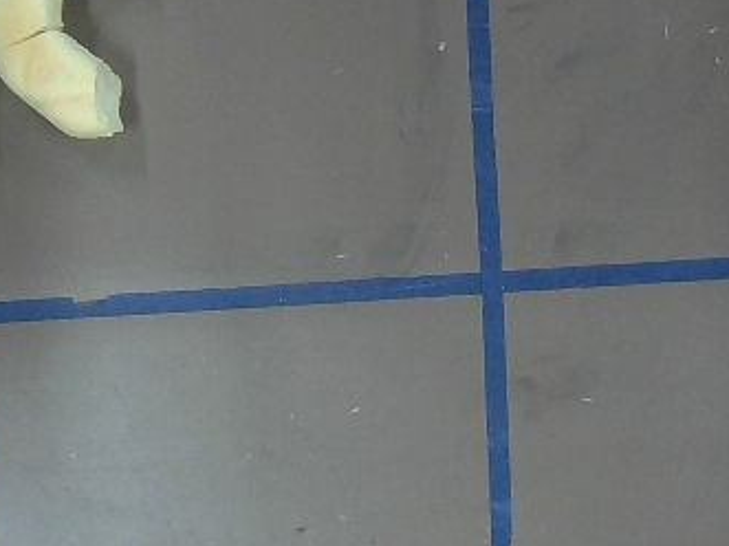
The point at (675,536) sits 463 millimeters from the camera.
The range from the camera to the point at (73,124) is 440 millimeters.
The picture puts the point at (18,232) at a depth of 465 millimeters.
The point at (155,359) has a depth from the camera of 464 millimeters.
Straight-line distance, the point at (155,359) to the point at (18,232): 84 millimeters.
The straight-line distance between the point at (675,536) and the point at (628,430) is 54 millimeters.
The point at (628,430) appears at a camera distance of 462 millimeters.
